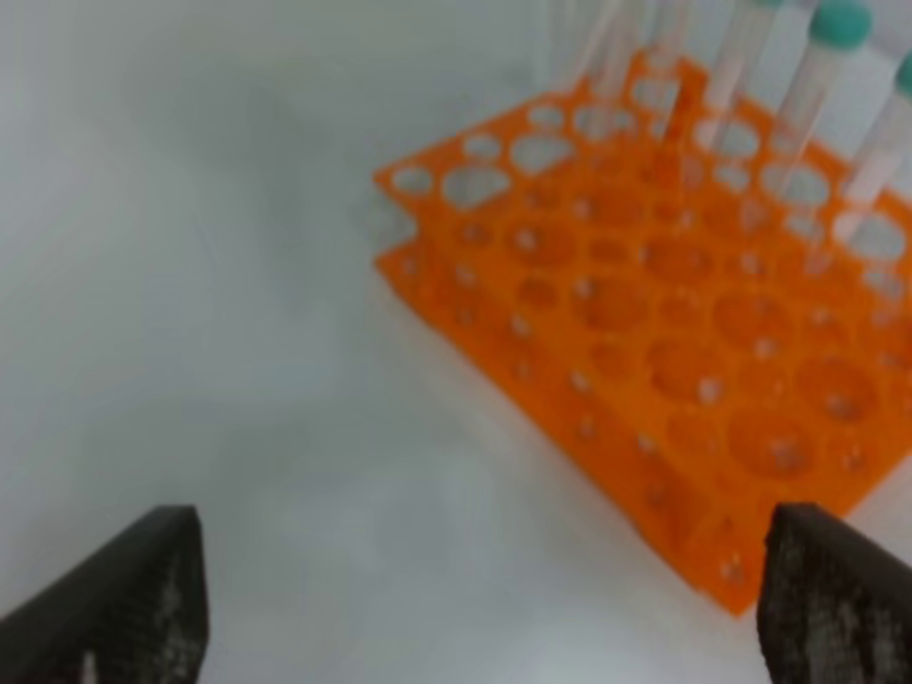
Is the rack @ (670, 328) right of the gripper or left of it? Answer: Right.
What forward distance along the gripper's pointing direction separates the fingertips from the rack @ (670, 328)? Use cm. Answer: 19.2 centimetres.
